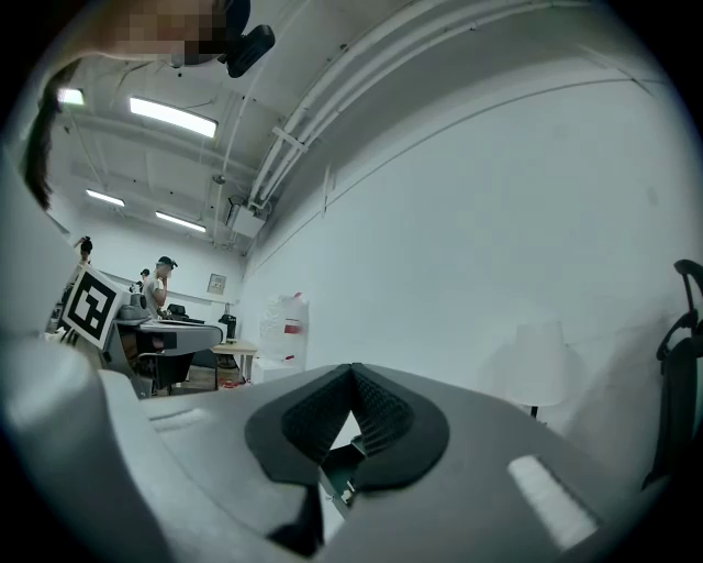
Prompt: From the camera's point of view, how much farther is the spot at pixel <203, 291> than the spot at pixel <252, 199>?
[A] 195 cm
[B] 316 cm
Response: [A] 195 cm

Prompt: Could you figure out which of the spot at pixel <270, 258> and the spot at pixel <269, 289> is farther away?
[A] the spot at pixel <270, 258>
[B] the spot at pixel <269, 289>
Response: [A] the spot at pixel <270, 258>

Prompt: How far apart, point to point, are the spot at pixel <323, 343> and the spot at pixel <203, 291>?
[A] 331 cm
[B] 200 cm
[C] 548 cm
[D] 121 cm
Response: [C] 548 cm

Prompt: How far from the spot at pixel <252, 199> is the spot at pixel <220, 279>?
[A] 191 cm
[B] 1494 cm
[C] 379 cm
[D] 753 cm
Response: [C] 379 cm

Prompt: nearer the camera? the spot at pixel <476, 309> or the spot at pixel <220, 279>
[A] the spot at pixel <476, 309>
[B] the spot at pixel <220, 279>
Response: [A] the spot at pixel <476, 309>

Prompt: Report the depth value at the spot at pixel <323, 343>.
[A] 103 cm
[B] 50 cm
[C] 24 cm
Response: [A] 103 cm

